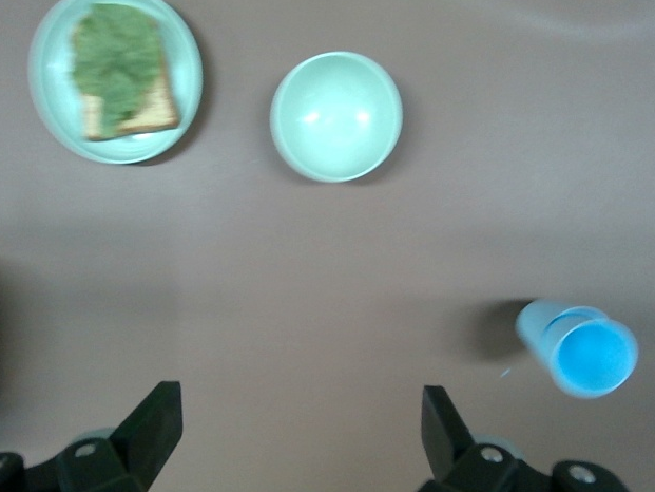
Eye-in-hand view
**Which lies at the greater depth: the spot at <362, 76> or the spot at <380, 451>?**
spot at <380, 451>

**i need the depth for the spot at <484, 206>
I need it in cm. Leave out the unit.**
49.7

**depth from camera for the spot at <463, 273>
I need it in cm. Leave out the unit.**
50.8

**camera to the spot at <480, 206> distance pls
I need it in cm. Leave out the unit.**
49.7

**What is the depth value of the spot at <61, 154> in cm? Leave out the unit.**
51.6

